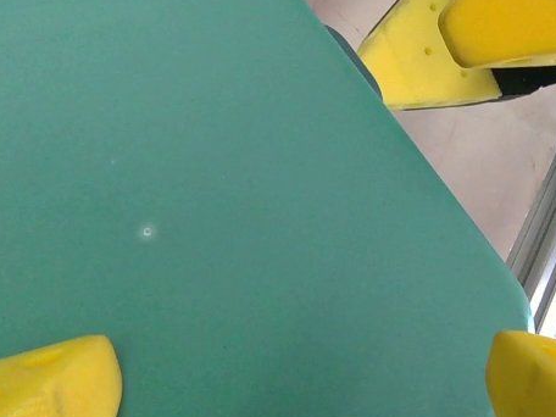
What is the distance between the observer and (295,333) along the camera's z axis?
11.0 centimetres

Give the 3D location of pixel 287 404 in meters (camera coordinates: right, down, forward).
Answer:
(0.002, 0.043, 0.107)

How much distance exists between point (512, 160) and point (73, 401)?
0.364m

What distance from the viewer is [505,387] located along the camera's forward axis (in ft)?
0.288

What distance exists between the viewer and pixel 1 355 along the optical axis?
0.287 feet

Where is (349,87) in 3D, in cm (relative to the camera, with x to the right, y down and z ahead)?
(1.9, -3.3, 12.7)

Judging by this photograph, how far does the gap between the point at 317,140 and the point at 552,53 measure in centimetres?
5.6

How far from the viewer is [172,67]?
108 millimetres

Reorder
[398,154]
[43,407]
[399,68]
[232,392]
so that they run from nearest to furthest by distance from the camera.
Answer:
[43,407] < [232,392] < [398,154] < [399,68]

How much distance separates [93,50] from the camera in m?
0.102

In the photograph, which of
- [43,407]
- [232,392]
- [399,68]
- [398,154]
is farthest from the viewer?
[399,68]

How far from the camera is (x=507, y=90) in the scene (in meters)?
0.183

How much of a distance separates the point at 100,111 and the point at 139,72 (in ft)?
0.041

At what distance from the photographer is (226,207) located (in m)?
0.109

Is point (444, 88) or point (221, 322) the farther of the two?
point (444, 88)

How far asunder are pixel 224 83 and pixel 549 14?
0.073 meters

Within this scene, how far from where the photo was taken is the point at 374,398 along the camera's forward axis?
0.378 ft

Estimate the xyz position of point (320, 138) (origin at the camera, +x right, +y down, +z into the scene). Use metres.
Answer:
(0.011, -0.018, 0.121)

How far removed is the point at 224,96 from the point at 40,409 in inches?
2.84

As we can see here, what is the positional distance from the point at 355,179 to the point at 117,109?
0.060 m

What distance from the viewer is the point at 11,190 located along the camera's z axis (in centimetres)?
9.2

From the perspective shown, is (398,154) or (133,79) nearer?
(133,79)

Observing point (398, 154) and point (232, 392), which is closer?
point (232, 392)
